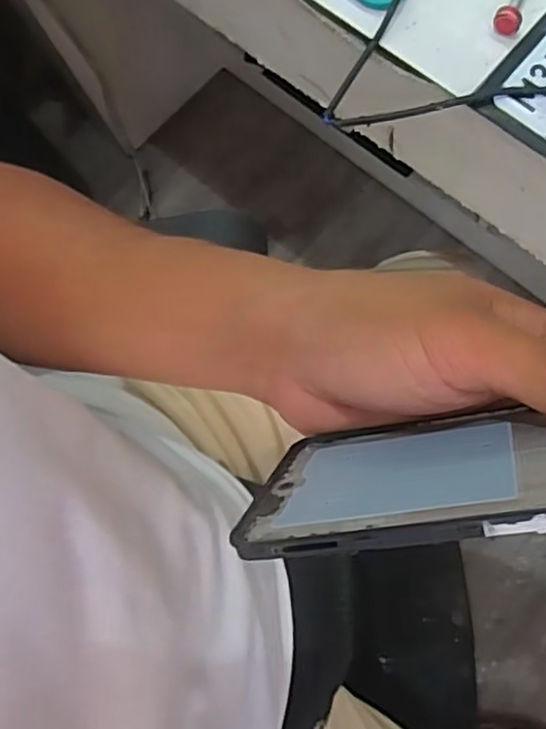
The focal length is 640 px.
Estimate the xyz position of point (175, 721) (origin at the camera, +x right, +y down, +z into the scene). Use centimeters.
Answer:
(-3.7, 15.3, 29.9)

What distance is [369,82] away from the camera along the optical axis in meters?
0.427

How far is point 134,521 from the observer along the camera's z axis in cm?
28.9

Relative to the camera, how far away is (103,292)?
0.954ft

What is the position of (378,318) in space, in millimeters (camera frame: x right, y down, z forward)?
(35, -15, 200)

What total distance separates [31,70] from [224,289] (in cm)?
90.4

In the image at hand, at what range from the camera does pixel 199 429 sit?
51.1 cm

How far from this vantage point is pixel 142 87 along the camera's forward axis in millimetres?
1243

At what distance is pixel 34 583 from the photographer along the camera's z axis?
0.732 ft

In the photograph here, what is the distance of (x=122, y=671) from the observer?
259 mm

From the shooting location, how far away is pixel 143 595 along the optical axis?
11.13 inches

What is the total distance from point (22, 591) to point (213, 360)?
100 millimetres

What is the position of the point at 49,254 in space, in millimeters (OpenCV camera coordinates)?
(-95, -50, 303)

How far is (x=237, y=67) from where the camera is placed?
1.170 m
